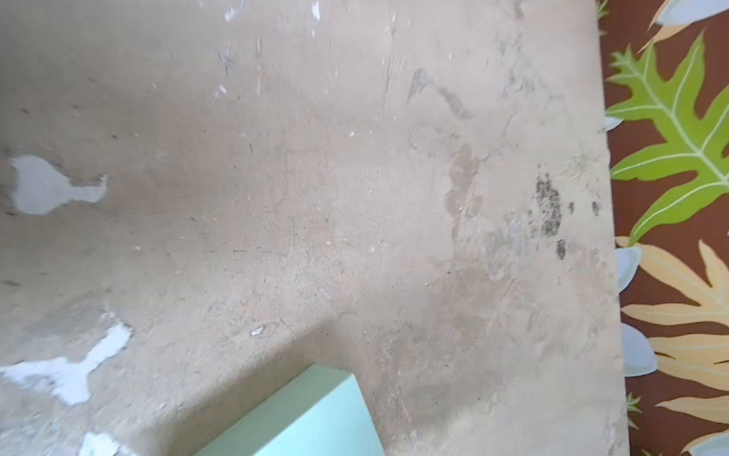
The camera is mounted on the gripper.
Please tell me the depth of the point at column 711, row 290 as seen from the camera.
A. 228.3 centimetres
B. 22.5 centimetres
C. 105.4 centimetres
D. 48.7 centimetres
D
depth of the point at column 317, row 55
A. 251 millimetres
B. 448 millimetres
A
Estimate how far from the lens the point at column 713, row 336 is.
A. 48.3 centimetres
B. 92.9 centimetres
A
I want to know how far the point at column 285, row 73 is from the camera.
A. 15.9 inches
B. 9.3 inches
B
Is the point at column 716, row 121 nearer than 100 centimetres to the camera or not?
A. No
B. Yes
B
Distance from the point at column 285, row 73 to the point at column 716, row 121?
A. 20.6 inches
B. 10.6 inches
A
